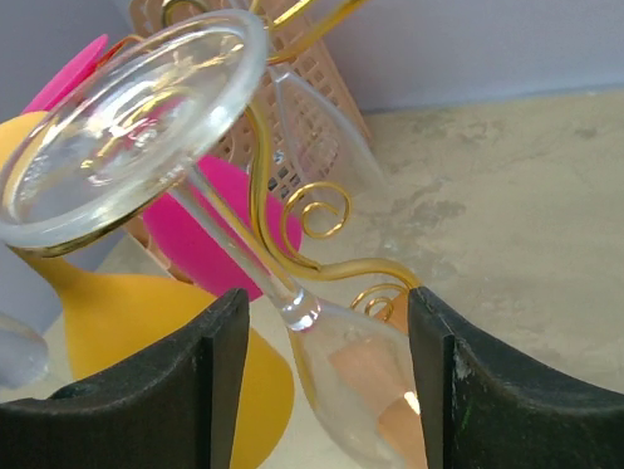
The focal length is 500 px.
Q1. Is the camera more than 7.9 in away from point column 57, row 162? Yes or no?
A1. no

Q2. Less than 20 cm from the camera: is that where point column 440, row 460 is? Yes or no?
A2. yes

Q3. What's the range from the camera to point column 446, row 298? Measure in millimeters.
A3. Point column 446, row 298 sits about 460 mm away.

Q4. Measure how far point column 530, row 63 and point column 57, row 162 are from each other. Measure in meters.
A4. I'd say 0.608 m.

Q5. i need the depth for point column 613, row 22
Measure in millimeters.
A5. About 512 mm from the camera.

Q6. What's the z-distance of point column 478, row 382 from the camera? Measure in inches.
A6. About 3.0 in from the camera.

